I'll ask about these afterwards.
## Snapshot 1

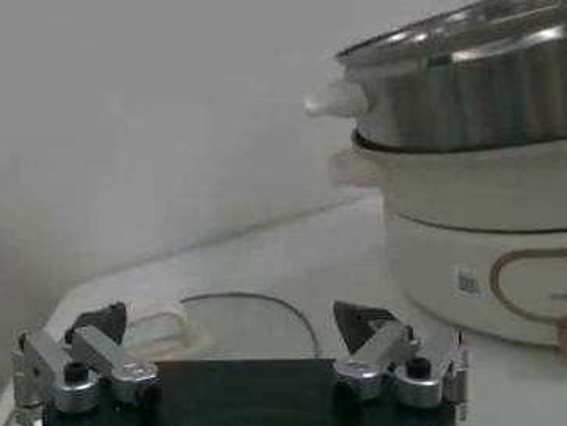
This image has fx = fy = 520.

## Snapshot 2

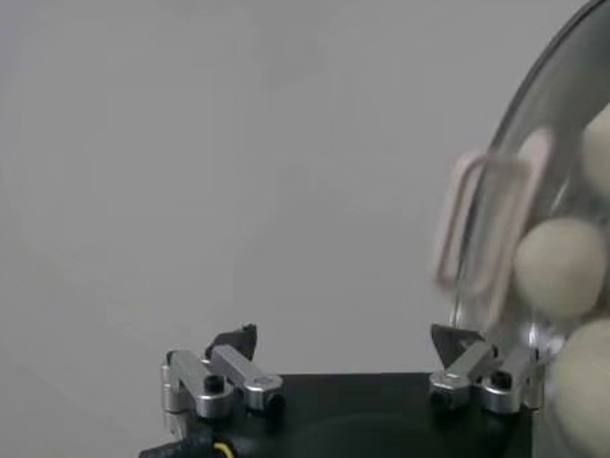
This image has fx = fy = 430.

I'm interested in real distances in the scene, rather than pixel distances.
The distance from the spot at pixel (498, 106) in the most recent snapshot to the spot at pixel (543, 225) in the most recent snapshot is 26.6 centimetres.
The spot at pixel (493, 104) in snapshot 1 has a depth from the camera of 32.4 centimetres.
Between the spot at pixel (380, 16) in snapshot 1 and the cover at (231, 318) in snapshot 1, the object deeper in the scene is the spot at pixel (380, 16) in snapshot 1.
